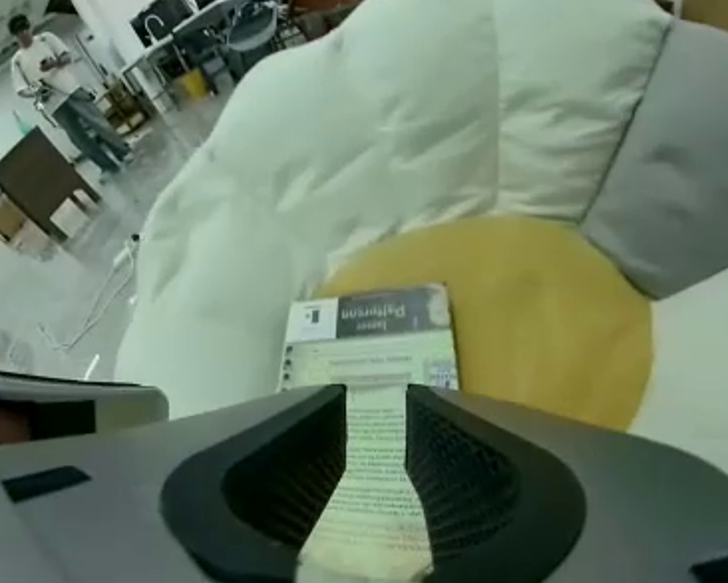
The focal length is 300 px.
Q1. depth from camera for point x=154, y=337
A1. I'd say 11.9in.

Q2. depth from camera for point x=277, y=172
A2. I'd say 14.6in.

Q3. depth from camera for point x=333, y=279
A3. I'd say 15.4in.

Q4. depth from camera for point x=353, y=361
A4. I'd say 11.1in.

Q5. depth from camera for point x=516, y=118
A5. I'd say 12.0in.

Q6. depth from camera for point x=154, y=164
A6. I'd say 71.4in.

